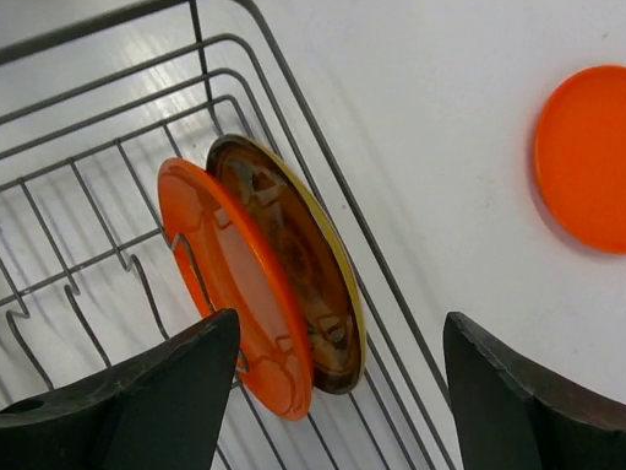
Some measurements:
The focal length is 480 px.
Q1. Is the fingertip distance to the yellow-brown plate at x=311, y=269 shorter than 10 centimetres?
A1. Yes

